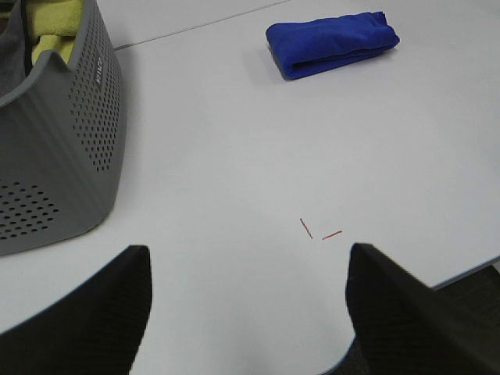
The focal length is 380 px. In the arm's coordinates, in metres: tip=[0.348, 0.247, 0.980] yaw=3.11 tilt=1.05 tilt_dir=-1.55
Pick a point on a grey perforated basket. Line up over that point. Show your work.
Grey perforated basket: at (58, 149)
Where the gripper would land: below the picture
Gap right in the picture ~ -0.174 m
Gap up in the picture ~ 0.177 m
Picture right, in the arm's axes = (cos(yaw), sin(yaw)) = (cos(3.11), sin(3.11)) = (-1.000, 0.032)
Picture up, in the arm's axes = (-sin(yaw), cos(yaw)) = (-0.032, -1.000)
Move = gap right * picture right + gap up * picture up = -0.174 * (-1.000, 0.032) + 0.177 * (-0.032, -1.000) = (0.168, -0.183) m
Goal = tip + move = (0.348, 0.247) + (0.168, -0.183) = (0.516, 0.064) m
Length of the move = sqrt(0.168**2 + (-0.183)**2) = 0.248 m
Lined up before moving (within 0.02 m)? 0.248 >= 0.02, so no
